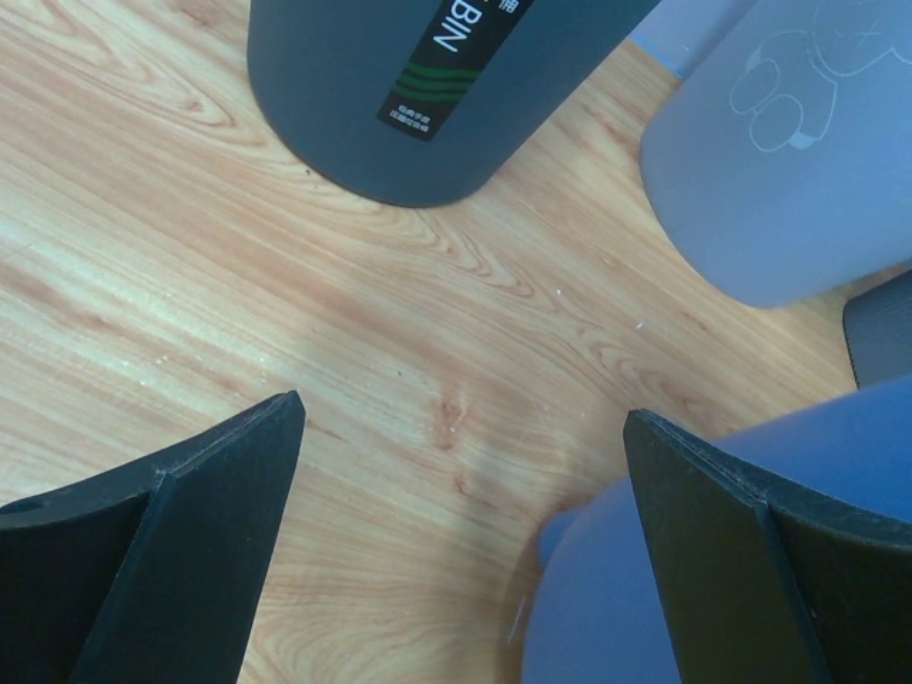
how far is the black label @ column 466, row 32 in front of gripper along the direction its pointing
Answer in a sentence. Moving straight along its axis, the tool tip reaches the level of the black label @ column 466, row 32 after 14 cm.
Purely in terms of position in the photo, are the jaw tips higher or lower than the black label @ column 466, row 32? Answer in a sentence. The jaw tips are lower in the photo.
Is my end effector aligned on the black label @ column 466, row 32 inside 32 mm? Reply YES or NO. NO
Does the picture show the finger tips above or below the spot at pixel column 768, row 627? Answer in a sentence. The finger tips appear above the spot at pixel column 768, row 627 in the picture.
